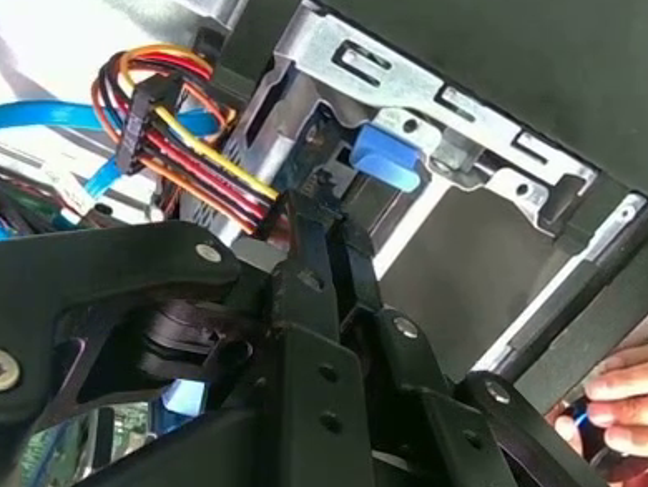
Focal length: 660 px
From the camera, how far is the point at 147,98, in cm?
Depth: 14.6 centimeters.
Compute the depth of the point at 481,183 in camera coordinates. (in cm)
That's 16.6 centimeters.
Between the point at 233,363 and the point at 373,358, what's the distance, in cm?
I'd say 2.6 centimeters.
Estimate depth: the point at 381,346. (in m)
Close to 0.117 meters.
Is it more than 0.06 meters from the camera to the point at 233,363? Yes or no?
Yes
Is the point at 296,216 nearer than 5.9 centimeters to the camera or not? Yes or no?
No
